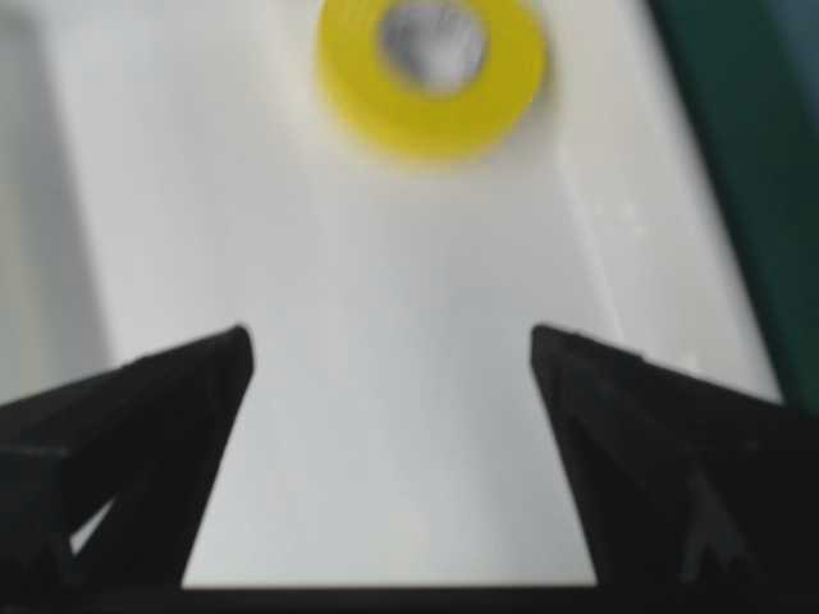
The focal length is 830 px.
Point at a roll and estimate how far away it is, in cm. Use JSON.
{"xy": [434, 70], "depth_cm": 27.8}
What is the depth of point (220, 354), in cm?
13.5
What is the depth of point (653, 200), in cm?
24.8
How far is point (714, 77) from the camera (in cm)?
29.3
